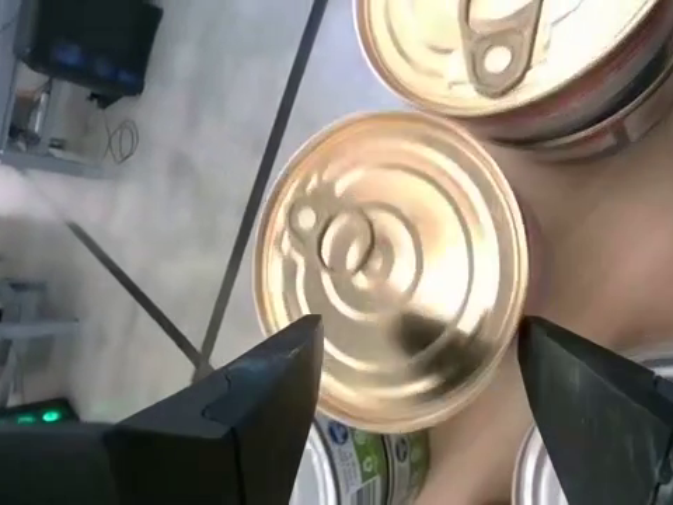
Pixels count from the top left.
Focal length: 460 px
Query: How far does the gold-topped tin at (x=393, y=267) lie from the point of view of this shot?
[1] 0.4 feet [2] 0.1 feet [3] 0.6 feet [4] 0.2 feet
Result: 1
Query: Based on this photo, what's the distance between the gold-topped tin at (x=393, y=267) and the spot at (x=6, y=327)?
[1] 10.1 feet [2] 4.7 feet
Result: 1
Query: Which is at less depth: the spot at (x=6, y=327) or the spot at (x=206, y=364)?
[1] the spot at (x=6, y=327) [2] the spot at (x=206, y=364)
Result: 2
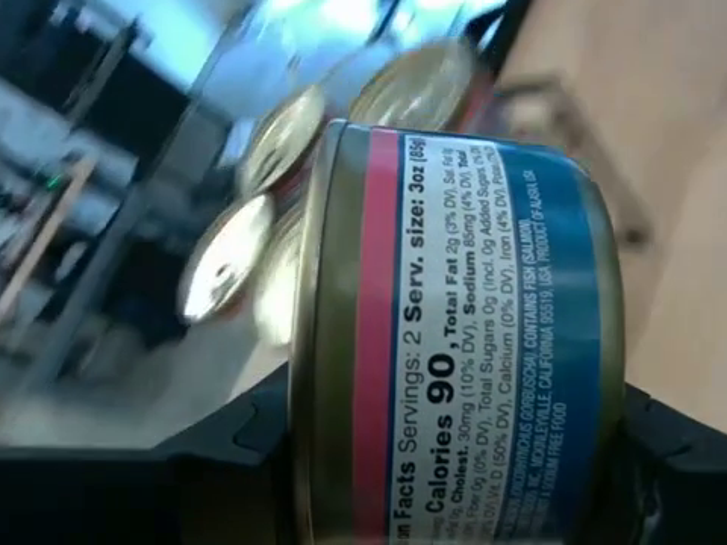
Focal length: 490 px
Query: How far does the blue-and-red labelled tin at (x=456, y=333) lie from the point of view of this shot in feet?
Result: 0.2 feet.
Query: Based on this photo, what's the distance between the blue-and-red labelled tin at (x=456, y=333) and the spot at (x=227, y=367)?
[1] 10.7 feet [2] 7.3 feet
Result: 2
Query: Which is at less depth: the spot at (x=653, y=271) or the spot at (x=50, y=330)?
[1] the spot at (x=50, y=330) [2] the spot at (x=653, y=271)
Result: 2
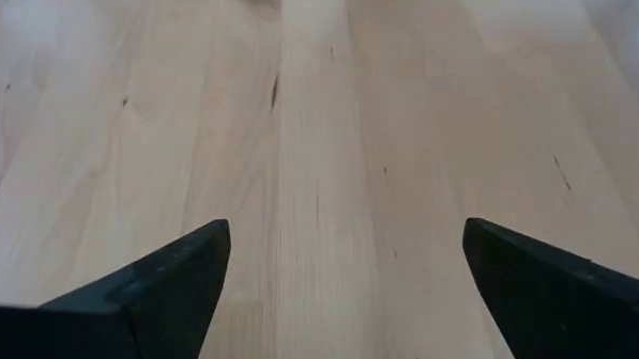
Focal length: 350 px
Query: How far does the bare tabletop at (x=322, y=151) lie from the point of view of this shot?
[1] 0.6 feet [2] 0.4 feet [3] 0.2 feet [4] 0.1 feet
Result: 1
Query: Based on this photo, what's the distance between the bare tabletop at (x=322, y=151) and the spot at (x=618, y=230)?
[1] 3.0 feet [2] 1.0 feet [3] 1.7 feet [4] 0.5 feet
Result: 4
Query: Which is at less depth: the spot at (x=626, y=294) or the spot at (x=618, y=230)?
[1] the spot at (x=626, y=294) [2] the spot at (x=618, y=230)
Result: 1
